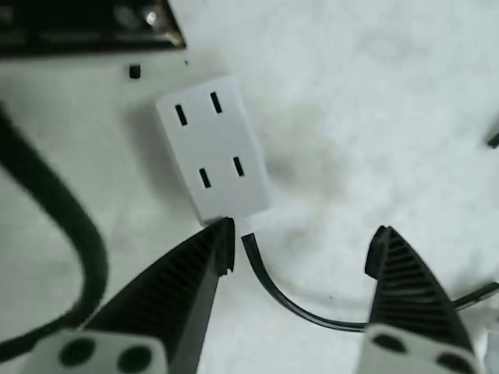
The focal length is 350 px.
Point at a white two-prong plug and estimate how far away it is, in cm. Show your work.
Pixel: (215, 153)
Edge pixels: (192, 87), (239, 218)
Apparent size = √((239 − 192)² + (218 − 87)²) = 139 px
Physical size ≈ 4.6 cm
Distance = focal length × physical size ÷ apparent size = 350 × 4.6 ÷ 139 = 11.6 cm
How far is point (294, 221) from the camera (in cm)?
14.3
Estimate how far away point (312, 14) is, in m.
0.13
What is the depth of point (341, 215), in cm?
14.3
